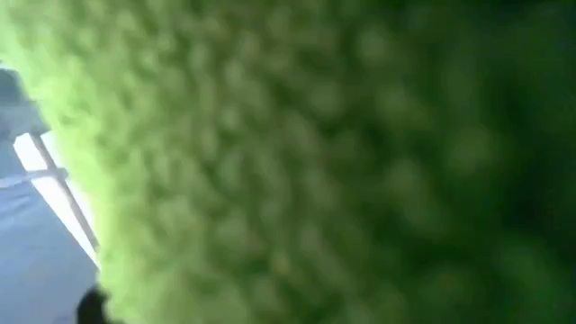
Is point column 6, row 164 in excess of 200 cm from the lens? Yes or no? no
